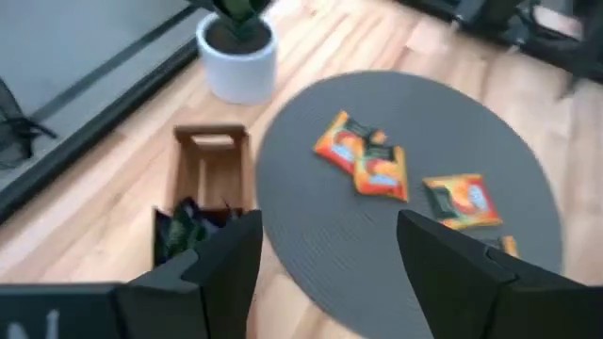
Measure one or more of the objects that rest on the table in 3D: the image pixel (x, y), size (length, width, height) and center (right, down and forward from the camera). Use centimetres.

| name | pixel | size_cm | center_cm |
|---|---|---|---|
| white plant pot | [234, 78] | [9.2, 5.4, 7.2] | [-7.9, -12.3, 38.6] |

